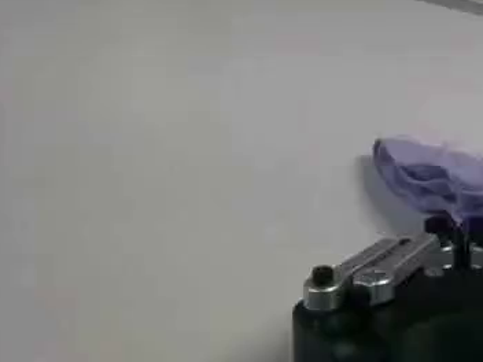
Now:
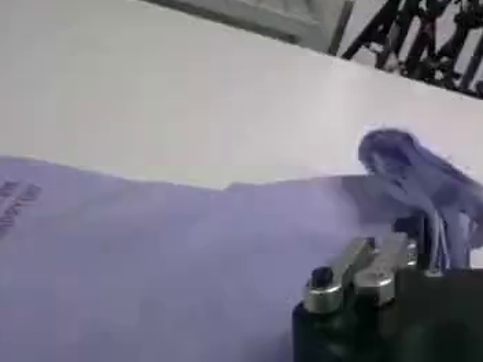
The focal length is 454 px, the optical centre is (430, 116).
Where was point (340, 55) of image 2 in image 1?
out of view
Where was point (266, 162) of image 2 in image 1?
out of view
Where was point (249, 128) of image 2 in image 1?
out of view
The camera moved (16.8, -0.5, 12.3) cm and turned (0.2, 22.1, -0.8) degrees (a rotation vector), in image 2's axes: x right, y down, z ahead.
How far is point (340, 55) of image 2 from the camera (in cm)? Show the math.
Same point in image 1: out of view, so can't triangulate
Depth ~ 137.1 cm
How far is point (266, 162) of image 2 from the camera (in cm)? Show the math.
Same point in image 1: out of view, so can't triangulate
Depth ~ 33.0 cm
